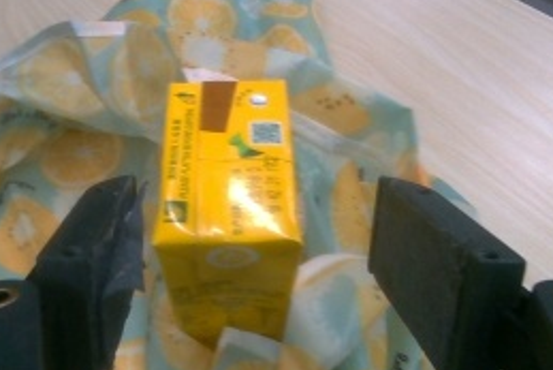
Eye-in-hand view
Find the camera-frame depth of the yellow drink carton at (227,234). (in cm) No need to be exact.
That's 12 cm.
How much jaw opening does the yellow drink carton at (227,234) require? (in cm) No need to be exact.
I'd estimate 4 cm.
